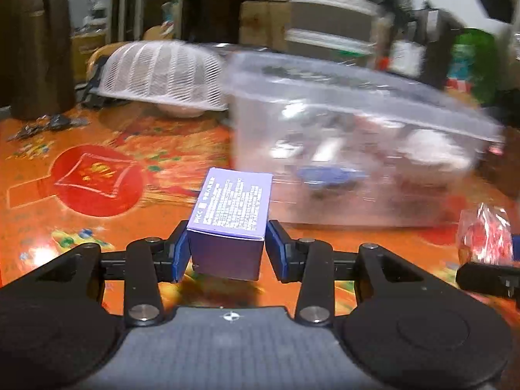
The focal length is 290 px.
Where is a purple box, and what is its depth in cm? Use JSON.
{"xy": [227, 222], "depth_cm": 13.8}
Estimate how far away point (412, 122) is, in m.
0.182
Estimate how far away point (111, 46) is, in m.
0.724
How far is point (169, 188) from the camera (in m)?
0.297
